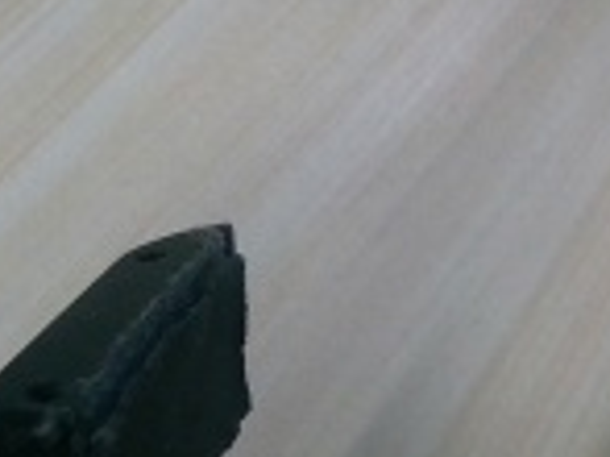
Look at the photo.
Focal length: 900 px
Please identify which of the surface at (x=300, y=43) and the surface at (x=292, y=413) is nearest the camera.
surface at (x=292, y=413)

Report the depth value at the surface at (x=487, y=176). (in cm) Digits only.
14.8

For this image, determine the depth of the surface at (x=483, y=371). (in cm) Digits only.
13.3

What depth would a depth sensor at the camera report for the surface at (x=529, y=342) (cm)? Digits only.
13.3

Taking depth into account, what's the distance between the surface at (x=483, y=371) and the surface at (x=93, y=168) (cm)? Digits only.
7.2

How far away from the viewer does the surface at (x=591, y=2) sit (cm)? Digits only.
16.2

